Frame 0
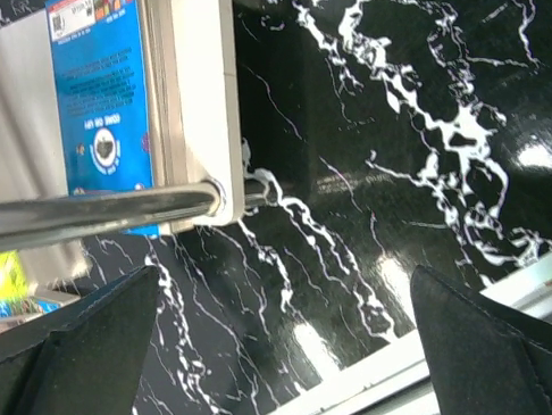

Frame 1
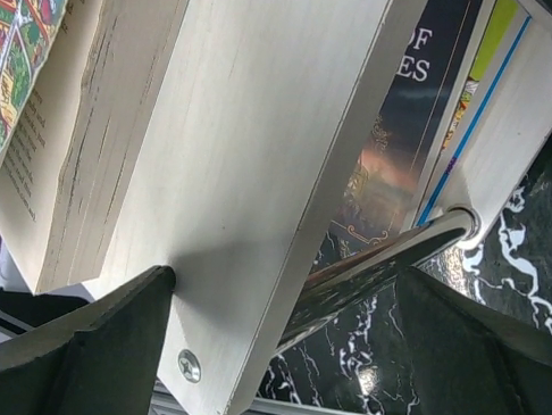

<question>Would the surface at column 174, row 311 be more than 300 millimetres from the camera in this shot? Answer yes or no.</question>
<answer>no</answer>
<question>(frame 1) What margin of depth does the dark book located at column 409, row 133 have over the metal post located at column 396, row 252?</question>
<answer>50 millimetres</answer>
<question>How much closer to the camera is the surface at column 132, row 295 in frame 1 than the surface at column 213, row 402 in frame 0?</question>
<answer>338 millimetres</answer>
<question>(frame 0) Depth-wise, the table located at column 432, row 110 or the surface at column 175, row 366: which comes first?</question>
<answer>the table located at column 432, row 110</answer>
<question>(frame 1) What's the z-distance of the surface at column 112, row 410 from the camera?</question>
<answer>99 millimetres</answer>
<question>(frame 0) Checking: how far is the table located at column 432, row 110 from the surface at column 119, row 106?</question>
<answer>227 millimetres</answer>
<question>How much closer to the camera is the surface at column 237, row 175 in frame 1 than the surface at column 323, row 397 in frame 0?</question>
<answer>254 millimetres</answer>
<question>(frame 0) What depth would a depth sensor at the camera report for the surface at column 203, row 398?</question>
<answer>460 millimetres</answer>
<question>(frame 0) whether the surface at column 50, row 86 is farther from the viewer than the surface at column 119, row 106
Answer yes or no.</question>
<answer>yes</answer>
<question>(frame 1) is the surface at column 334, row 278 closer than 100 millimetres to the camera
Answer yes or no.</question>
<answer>no</answer>
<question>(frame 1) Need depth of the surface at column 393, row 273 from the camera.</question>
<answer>252 millimetres</answer>
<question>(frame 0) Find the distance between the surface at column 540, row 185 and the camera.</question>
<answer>269 millimetres</answer>
